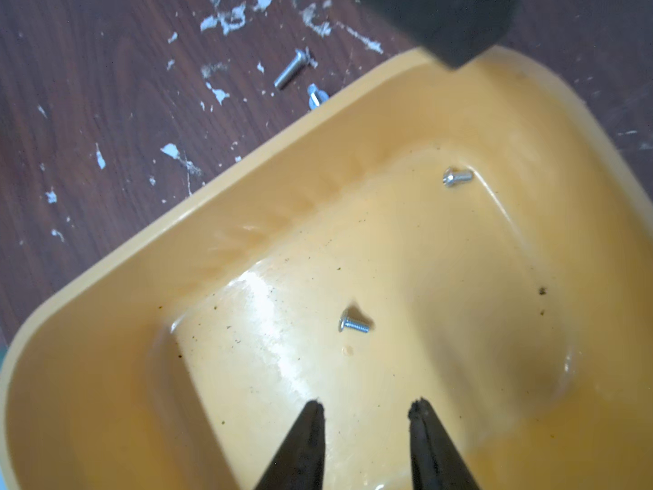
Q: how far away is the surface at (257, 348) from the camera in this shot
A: ~17.7 centimeters
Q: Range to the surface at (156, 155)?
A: ~19.9 centimeters
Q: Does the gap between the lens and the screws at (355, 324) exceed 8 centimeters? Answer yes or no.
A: yes
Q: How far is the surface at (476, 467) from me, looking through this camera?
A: ~14.3 centimeters
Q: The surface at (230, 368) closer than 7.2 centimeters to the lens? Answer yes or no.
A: no
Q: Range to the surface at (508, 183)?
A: ~14.6 centimeters
